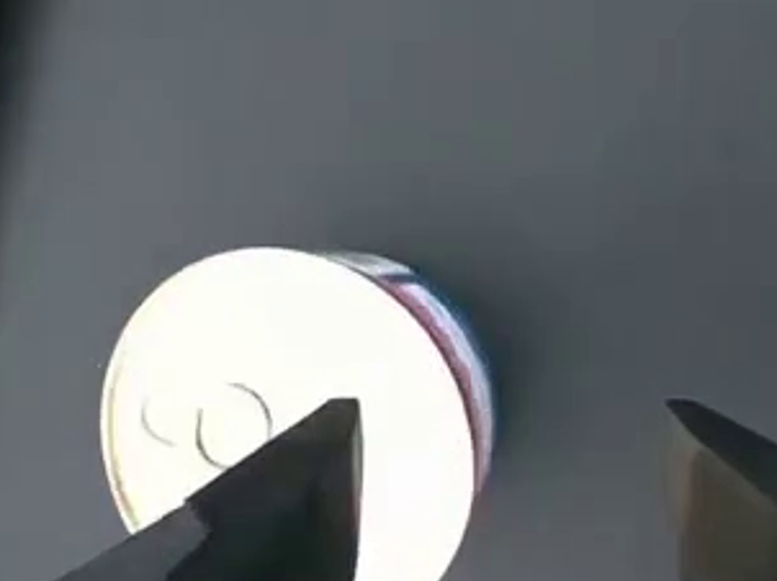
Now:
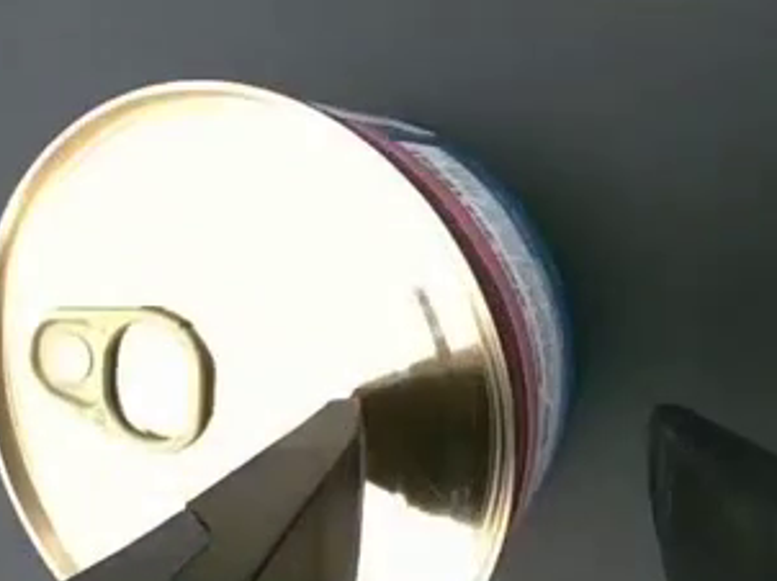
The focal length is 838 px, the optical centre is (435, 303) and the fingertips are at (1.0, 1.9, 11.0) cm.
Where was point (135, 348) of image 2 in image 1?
[218, 410]
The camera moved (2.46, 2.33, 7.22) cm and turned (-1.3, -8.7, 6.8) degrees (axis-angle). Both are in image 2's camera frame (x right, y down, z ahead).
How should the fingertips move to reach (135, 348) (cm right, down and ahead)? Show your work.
Match in image 1: (218, 410)
Lens distortion: small
With the camera's turn undone = (218, 410) rotated by (1.3, 8.7, -6.8) degrees = (362, 405)
Disparity in x = 362 − 135 = 227 px
Pixels from centre = 362 − 435 = -73 px
Depth = (focal length × move right − pixels from centre × move ahead) ÷ disparity = (838 × 2.46 − (-73) × 7.22) ÷ 227 = (2061.48 − (-527.06)) ÷ 227 = 2588.54 ÷ 227 = 11.4 cm
Right of the camera = (x − centre x) × depth ÷ focal length = (135 − 435) × 11.4 ÷ 838 = -4.1 cm
Down from the camera = (y − centre y) × depth ÷ focal length = (348 − 303) × 11.4 ÷ 838 = 0.6 cm
From the fingertips = (right, down, depth) − fingertips = (-4.1, 0.6, 11.4) − (1.0, 1.9, 11.0) = (-5.1, -1.3, 0.4) cm
Between the fingers? no
